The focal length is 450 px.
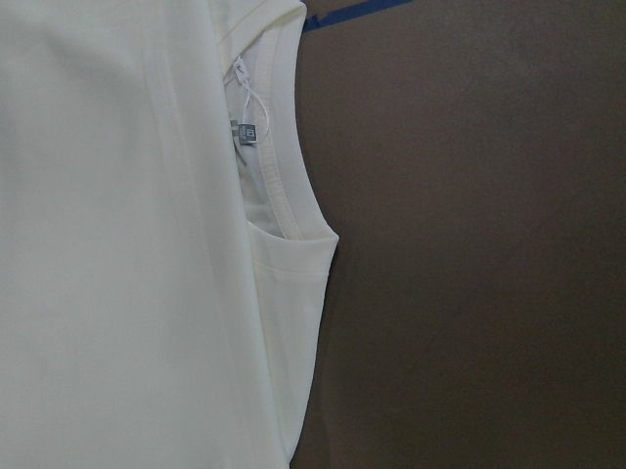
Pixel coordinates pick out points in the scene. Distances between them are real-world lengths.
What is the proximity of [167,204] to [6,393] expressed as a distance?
0.575 ft

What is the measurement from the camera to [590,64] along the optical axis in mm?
260

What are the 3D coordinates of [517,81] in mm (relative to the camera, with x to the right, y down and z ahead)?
(121, -90, 269)

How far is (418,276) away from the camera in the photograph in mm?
262

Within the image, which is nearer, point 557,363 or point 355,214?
point 557,363

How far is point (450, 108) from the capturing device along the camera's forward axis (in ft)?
0.905

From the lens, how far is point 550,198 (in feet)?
0.826

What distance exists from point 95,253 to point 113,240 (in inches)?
0.64

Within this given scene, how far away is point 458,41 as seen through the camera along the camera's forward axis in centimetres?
28.3

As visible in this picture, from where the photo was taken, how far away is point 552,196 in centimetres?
25.2

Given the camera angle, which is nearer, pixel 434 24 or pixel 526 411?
pixel 526 411

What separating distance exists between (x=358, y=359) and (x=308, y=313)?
3.9 centimetres

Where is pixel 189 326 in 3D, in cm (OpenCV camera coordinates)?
(-8.0, 6.0, 28.8)

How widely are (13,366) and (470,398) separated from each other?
0.304 metres

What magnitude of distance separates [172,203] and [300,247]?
0.314 ft

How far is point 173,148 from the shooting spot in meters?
0.311

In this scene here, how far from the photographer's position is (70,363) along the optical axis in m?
0.304

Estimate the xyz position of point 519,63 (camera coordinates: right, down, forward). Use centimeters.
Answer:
(12.3, -10.1, 27.0)

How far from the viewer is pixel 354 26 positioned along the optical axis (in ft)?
0.996

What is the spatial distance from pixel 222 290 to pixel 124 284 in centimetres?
7.2

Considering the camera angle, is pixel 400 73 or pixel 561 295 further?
pixel 400 73
